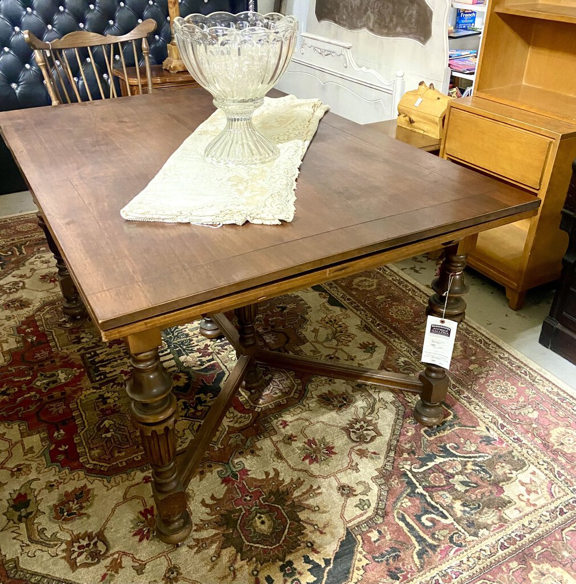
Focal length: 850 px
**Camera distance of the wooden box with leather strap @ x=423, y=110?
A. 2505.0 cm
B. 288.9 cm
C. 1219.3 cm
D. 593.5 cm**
B

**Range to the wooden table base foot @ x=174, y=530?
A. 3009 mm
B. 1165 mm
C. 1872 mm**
C

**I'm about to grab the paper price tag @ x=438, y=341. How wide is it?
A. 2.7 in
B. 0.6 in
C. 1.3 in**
A

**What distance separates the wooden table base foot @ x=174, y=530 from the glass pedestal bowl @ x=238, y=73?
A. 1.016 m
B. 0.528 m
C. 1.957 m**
A

